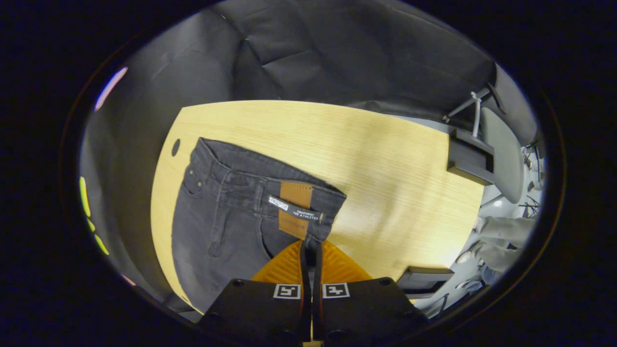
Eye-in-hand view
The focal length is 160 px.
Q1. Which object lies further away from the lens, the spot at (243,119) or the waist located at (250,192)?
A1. spot at (243,119)

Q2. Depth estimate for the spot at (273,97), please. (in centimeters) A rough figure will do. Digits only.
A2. 75

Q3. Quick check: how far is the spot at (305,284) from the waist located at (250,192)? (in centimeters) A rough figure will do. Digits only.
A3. 14

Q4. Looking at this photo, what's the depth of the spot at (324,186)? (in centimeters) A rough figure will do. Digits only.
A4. 16

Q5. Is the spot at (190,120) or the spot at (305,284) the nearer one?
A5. spot at (305,284)

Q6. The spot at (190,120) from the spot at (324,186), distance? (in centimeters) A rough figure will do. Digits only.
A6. 41

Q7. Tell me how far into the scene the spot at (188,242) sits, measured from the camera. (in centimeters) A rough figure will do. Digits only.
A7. 21

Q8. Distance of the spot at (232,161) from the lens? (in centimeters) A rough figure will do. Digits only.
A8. 21

